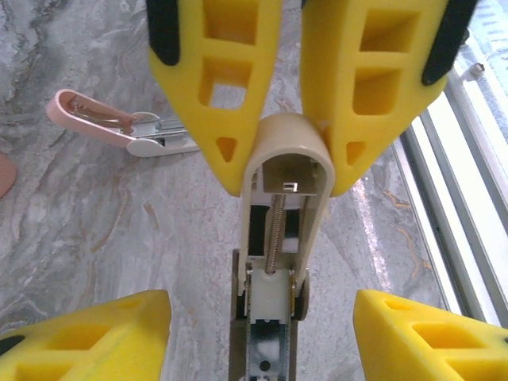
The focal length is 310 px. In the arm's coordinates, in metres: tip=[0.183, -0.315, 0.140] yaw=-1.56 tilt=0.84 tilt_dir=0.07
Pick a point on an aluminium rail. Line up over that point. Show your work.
Aluminium rail: at (468, 159)
Where the gripper would land: (265, 309)
Gap right in the image ≈ 0.157 m
Gap up in the image ≈ 0.115 m
Image right, in the arm's axes = (cos(yaw), sin(yaw)) = (cos(-1.56), sin(-1.56)) = (0.011, -1.000)
Image up, in the arm's axes = (-sin(yaw), cos(yaw)) = (1.000, 0.011)
Move = gap right · image right + gap up · image up = 0.157 · (0.011, -1.000) + 0.115 · (1.000, 0.011) = (0.117, -0.156) m
Goal = tip + move = (0.183, -0.315) + (0.117, -0.156) = (0.300, -0.471) m
Distance to move = √(0.117² + (-0.156)²) = 0.195 m
Lined up to begin with (within 0.02 m)? 0.195 ≥ 0.02, so no
